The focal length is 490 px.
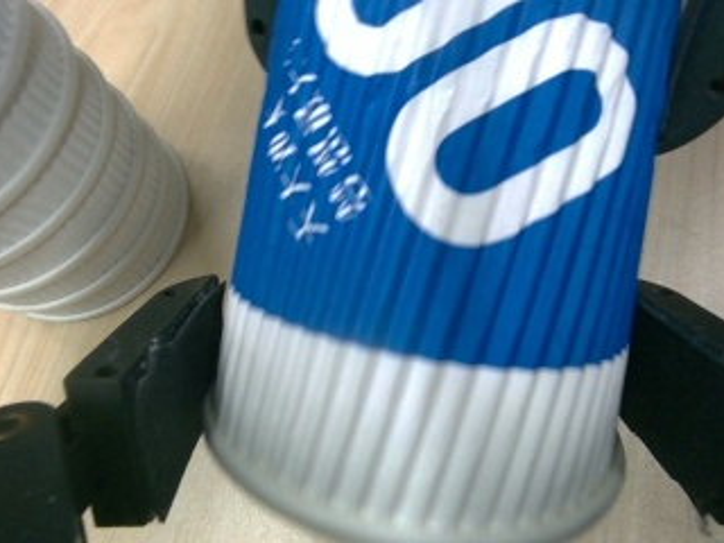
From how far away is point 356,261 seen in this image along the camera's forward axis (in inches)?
2.38

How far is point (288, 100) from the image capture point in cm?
6.5

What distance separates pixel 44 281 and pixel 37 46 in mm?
62

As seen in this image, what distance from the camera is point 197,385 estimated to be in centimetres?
8.1

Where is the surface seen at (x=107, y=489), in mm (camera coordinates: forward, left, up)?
(66, 35, -30)

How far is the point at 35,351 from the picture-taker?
0.545 ft

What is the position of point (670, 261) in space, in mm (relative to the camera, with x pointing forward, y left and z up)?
(146, -93, 3)

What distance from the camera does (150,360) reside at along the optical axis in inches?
2.67

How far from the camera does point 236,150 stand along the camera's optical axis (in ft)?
0.594

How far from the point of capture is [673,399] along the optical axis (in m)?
0.069

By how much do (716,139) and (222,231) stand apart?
166mm

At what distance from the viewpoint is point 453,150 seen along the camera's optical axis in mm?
53

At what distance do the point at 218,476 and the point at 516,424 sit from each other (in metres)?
0.118

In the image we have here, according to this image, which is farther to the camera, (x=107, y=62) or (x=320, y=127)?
(x=107, y=62)

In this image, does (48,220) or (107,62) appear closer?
(48,220)

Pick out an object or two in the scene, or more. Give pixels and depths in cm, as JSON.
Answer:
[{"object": "cup", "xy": [449, 227], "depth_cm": 5.6}]

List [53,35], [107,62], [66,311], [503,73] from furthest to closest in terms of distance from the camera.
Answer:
[107,62] > [66,311] > [53,35] > [503,73]

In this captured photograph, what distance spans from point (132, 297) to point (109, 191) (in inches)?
1.69
